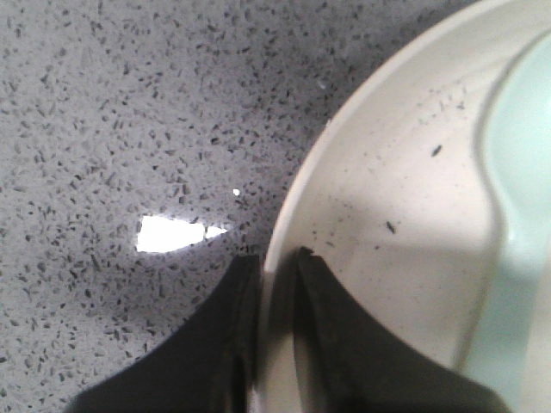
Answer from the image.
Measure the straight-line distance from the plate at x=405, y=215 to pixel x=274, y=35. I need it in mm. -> 70
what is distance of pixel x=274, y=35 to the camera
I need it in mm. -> 132
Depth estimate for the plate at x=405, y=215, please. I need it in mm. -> 135
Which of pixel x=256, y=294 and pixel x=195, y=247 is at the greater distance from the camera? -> pixel x=195, y=247
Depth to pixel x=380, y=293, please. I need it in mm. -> 137
